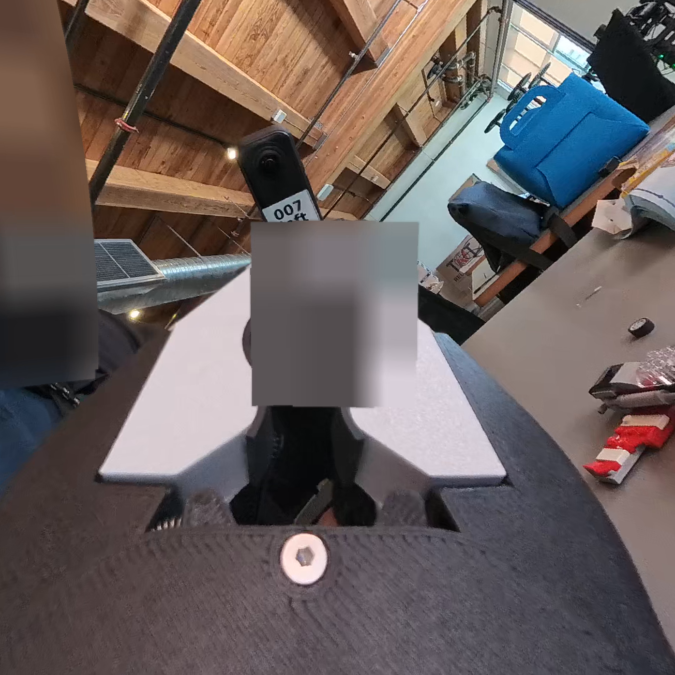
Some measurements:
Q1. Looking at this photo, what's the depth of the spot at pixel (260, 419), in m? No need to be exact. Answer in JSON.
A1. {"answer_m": 0.07}

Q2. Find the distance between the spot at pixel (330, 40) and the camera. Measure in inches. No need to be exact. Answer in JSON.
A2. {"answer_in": 151}

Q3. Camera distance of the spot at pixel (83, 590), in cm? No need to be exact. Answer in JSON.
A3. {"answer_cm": 5}

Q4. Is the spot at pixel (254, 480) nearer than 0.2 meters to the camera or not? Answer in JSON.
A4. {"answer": true}

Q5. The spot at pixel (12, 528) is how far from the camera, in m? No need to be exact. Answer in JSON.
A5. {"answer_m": 0.06}

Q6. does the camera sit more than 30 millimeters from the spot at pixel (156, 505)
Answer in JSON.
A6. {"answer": true}

